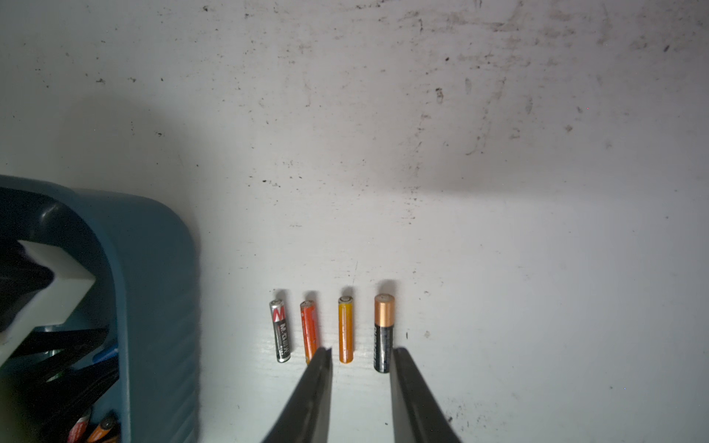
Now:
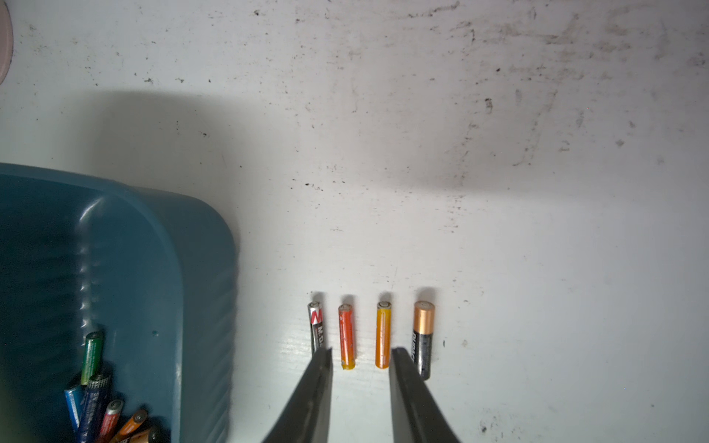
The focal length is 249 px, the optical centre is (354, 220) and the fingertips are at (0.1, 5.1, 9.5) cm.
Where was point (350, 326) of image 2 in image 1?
[313, 322]
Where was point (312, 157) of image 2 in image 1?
[268, 153]
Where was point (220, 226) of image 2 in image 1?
[177, 226]
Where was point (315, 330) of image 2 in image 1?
[278, 328]
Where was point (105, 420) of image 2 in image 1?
[73, 428]
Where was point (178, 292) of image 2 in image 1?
[120, 294]
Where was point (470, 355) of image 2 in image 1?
[432, 346]
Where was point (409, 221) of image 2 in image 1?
[367, 214]
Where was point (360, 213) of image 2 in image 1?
[319, 208]
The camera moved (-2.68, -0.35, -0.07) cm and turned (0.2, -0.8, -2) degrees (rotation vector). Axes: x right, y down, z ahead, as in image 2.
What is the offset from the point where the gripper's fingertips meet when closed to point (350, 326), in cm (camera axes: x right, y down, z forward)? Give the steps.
Same point in image 1: (313, 322)
Lens distortion: small
Corrected for the turn = (313, 322) rotated by (-0.2, 0.8, 2) degrees = (313, 321)
Disparity in x = 313 − 350 = -37 px
Pixels from centre = 313 − 354 = -41 px
Depth = (focal length × move right − pixels from centre × move ahead) / disparity = (249 × (-2.68) − (-41) × (-0.07)) / (-37) = (-667.32 − 2.87) / (-37) = -670.19 / (-37) = 18.1 cm
Right of the camera ≈ -0.3 cm
Down from the camera ≈ 7.2 cm
Offset = (right, down, depth) − fingertips = (-0.3, 7.2, 18.1) − (0.1, 5.1, 9.5) = (-0.4, 2.1, 8.6) cm
Between the fingers? no
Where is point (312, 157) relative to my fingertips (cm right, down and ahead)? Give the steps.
Same point in image 1: (268, 153)
Lens distortion: small
Corrected for the turn = (268, 153) rotated by (-0.2, 0.8, 2) degrees = (274, 151)
Disparity in x = 274 − 312 = -38 px
Pixels from centre = 274 − 354 = -80 px
Depth = (focal length × move right − pixels from centre × move ahead) / disparity = (249 × (-2.68) − (-80) × (-0.07)) / (-38) = (-667.32 − 5.6) / (-38) = -672.92 / (-38) = 17.7 cm
Right of the camera ≈ -3.0 cm
Down from the camera ≈ -4.2 cm
Offset = (right, down, depth) − fingertips = (-3.0, -4.2, 17.7) − (0.1, 5.1, 9.5) = (-3.1, -9.3, 8.2) cm
Between the fingers? no
